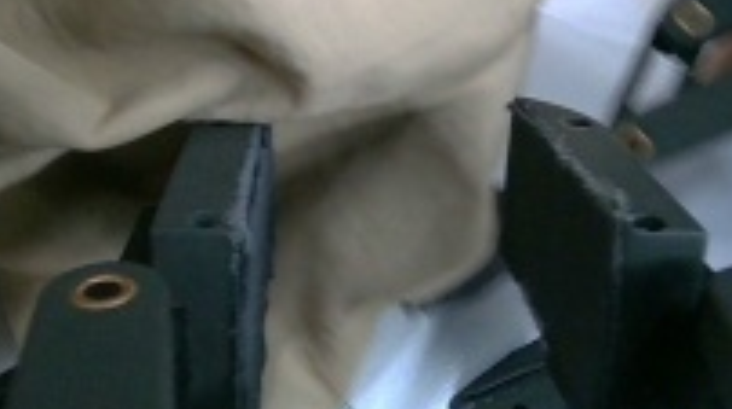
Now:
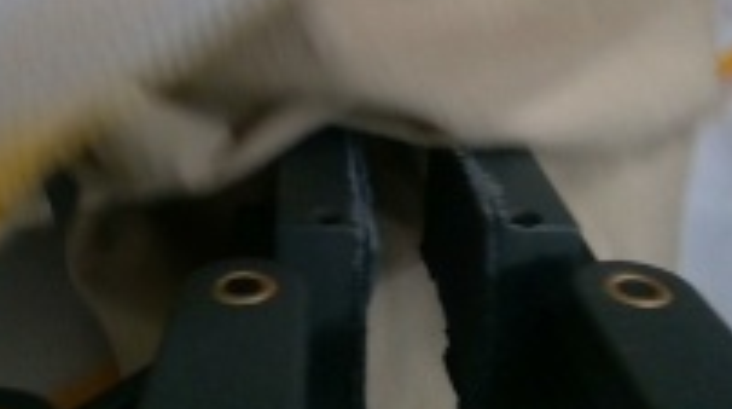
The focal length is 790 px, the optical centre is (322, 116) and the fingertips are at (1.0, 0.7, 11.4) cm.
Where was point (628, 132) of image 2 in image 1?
[490, 48]
